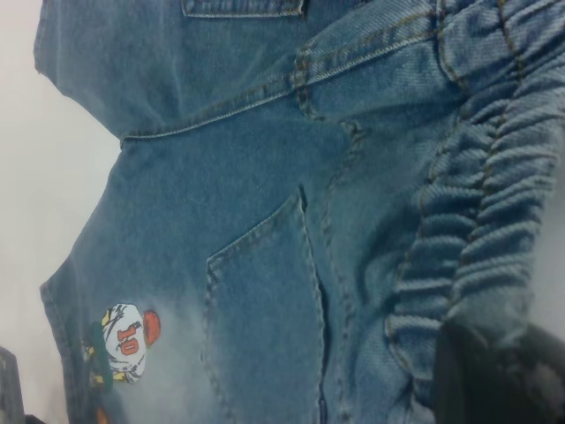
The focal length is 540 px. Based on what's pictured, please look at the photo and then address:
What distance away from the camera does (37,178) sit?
1.949 ft
